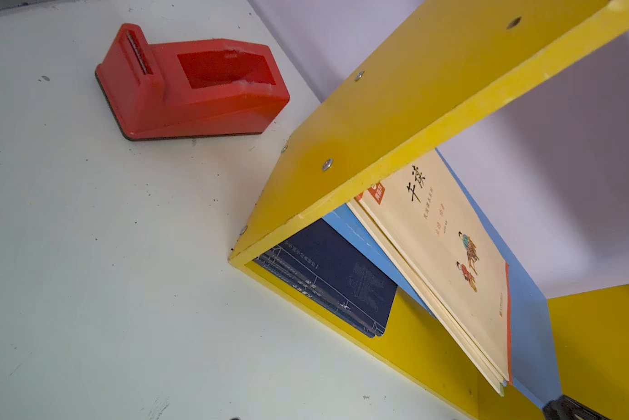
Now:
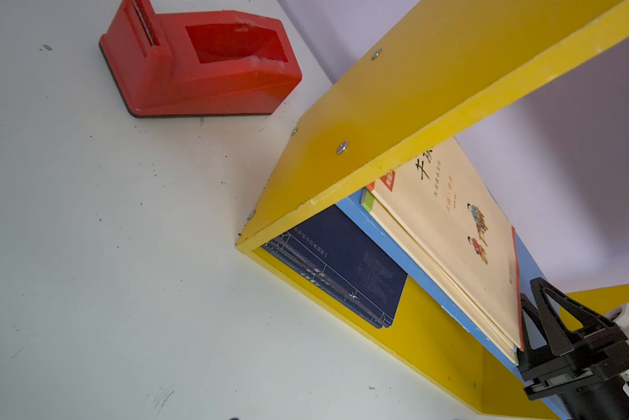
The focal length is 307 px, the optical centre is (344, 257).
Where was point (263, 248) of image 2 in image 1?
[255, 262]
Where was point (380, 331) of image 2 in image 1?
[373, 340]
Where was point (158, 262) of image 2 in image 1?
[153, 278]
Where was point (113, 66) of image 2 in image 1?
[108, 94]
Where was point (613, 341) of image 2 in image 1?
moved
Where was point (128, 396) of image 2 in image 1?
[124, 410]
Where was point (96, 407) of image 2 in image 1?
out of view
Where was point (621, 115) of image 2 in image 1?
[596, 125]
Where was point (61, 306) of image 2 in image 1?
[58, 323]
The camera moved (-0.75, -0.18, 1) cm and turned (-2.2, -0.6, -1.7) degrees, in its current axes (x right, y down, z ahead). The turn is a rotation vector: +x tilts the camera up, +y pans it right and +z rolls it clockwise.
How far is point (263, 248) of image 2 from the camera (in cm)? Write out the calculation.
In image 1: (255, 262)
Lens distortion: small
With the camera's turn undone = (255, 262) rotated by (2.2, 0.6, 1.7) degrees = (259, 248)
Parallax in x = 259 - 263 = -4 px, too small to triangulate
Depth: about 30.9 cm
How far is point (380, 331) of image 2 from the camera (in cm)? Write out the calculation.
In image 1: (373, 340)
Lens distortion: small
With the camera's turn undone = (373, 340) rotated by (2.2, 0.6, 1.7) degrees = (374, 328)
Parallax in x = 374 - 380 = -6 px, too small to triangulate
Depth: about 41.0 cm
